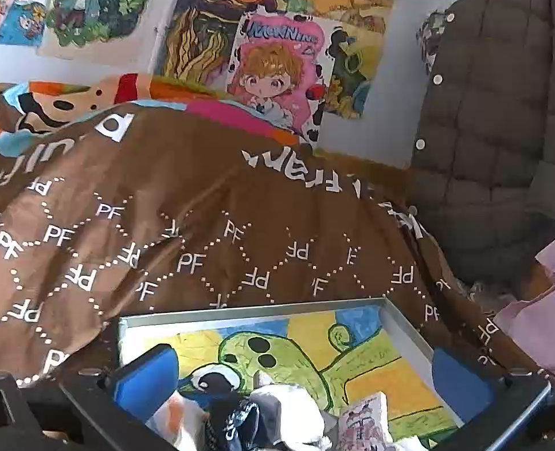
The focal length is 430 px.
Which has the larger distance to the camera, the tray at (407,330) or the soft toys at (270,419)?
tray
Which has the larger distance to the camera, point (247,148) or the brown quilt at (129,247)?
point (247,148)
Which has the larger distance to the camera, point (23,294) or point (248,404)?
point (23,294)
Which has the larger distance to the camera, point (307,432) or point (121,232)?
point (121,232)
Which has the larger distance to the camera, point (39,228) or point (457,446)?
point (39,228)
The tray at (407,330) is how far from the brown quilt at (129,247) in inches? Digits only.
14.7
